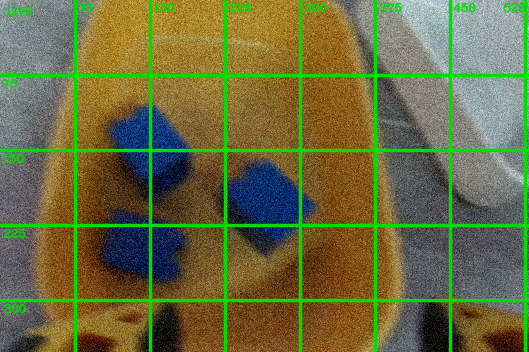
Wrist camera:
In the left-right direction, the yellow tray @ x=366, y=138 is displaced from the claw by 3.3 cm to the right.
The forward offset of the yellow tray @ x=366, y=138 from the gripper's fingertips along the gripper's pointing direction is 12.8 cm.
